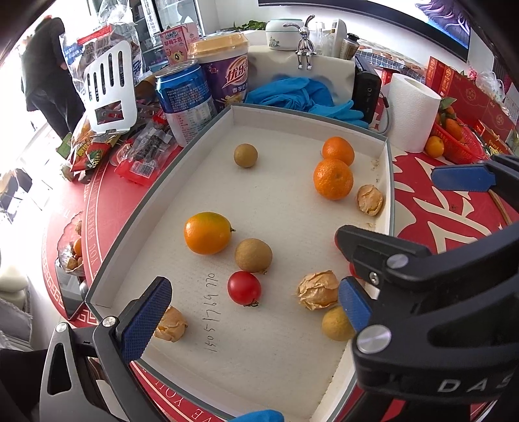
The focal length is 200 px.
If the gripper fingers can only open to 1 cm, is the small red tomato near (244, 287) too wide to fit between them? Yes
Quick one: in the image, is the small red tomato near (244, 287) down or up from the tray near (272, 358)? Up
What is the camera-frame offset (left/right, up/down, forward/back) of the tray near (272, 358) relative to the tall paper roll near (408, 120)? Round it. 19 cm to the left, 23 cm down, 6 cm back
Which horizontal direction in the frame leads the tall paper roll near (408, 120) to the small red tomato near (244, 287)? Left
